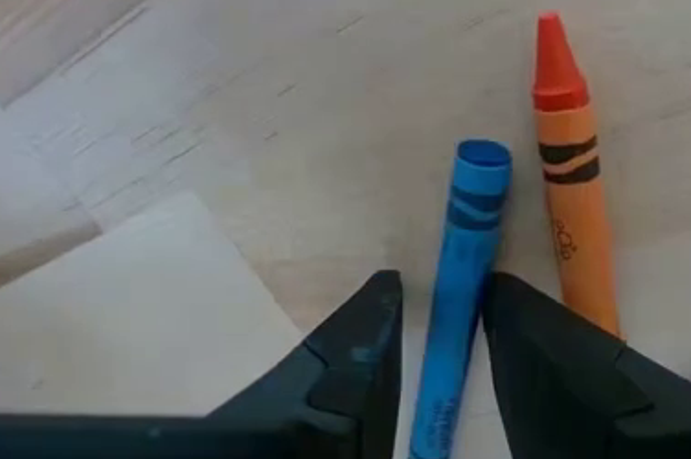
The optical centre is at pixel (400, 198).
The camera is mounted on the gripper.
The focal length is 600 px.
> Determine where the orange-red crayon lies with respect to the gripper's fingertips, reporting x, y, z in cm with camera axes x right, y down, z forward.
1.4, -3.1, -2.3
